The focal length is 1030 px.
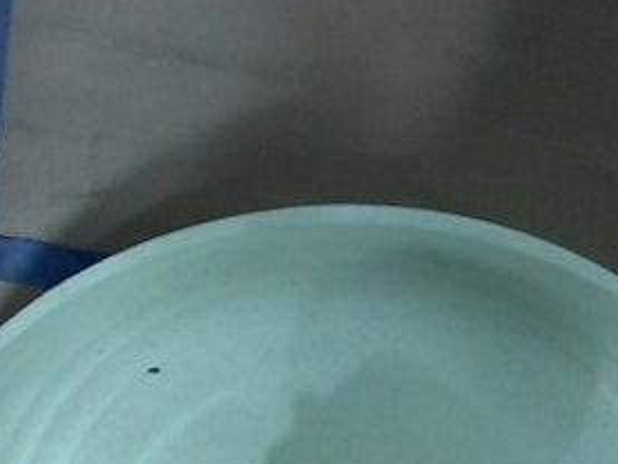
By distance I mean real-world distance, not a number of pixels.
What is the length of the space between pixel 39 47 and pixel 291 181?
0.185 ft

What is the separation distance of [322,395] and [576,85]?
86mm

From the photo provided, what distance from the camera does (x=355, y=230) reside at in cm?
19.3

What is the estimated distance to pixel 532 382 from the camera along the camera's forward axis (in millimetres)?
223

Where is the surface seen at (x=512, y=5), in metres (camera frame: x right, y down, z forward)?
(0.040, -0.044, 0.200)

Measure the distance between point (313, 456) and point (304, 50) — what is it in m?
0.091

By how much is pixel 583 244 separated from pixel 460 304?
2.9 centimetres

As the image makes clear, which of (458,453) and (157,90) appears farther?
(458,453)

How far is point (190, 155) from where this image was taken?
0.696 feet

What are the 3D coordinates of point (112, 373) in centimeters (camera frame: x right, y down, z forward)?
(-4.2, 3.1, 22.5)

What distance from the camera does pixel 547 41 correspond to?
0.202m

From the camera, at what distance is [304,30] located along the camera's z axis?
203 millimetres

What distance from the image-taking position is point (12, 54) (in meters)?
0.207

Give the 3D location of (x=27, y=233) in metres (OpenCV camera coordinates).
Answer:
(-0.059, 0.000, 0.219)

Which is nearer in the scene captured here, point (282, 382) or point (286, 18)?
point (286, 18)

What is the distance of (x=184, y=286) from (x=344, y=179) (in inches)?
1.56

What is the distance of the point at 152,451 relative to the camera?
9.19 inches

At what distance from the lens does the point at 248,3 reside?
201mm

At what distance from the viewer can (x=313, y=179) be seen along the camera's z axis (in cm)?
21.3
